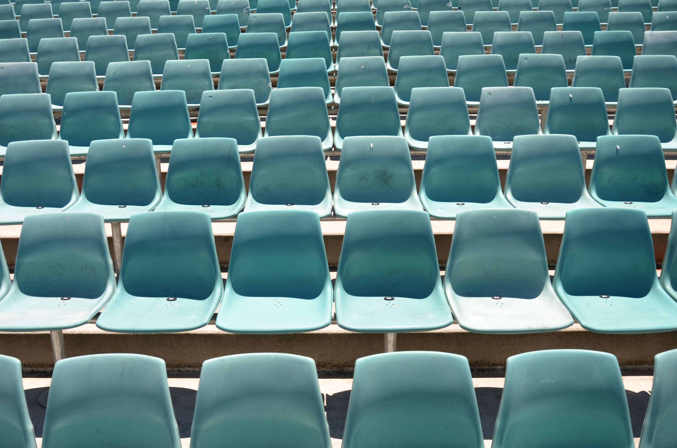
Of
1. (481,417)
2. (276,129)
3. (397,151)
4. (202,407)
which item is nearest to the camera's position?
(202,407)

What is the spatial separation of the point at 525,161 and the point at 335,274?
116 cm

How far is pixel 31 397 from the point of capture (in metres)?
2.58

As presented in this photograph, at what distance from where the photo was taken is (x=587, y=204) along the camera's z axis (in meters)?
3.36

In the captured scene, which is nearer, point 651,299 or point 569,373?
point 569,373

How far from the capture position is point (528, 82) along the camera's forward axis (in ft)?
14.9

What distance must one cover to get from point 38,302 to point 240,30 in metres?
3.70

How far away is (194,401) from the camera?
8.44ft

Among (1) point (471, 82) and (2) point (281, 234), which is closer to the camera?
(2) point (281, 234)

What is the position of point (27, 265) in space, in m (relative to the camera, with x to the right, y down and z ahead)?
(-1.34, 0.18, 2.76)

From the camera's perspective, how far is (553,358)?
6.28 feet

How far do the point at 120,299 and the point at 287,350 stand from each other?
0.73 meters

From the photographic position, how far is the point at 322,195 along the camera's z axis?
3.37m

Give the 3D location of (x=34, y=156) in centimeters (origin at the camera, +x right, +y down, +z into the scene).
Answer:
(-161, -36, 340)

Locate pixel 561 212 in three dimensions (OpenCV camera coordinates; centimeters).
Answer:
(111, -6, 325)

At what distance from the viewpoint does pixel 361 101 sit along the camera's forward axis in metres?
3.98

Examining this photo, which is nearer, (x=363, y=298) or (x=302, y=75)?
(x=363, y=298)

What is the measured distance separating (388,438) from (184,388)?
106cm

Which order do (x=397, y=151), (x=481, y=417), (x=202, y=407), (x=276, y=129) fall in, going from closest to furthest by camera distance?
(x=202, y=407) → (x=481, y=417) → (x=397, y=151) → (x=276, y=129)

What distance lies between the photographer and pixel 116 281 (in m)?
3.10

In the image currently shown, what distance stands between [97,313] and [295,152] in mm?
1260

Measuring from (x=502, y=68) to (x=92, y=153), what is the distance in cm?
276

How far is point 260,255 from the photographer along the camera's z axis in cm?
273
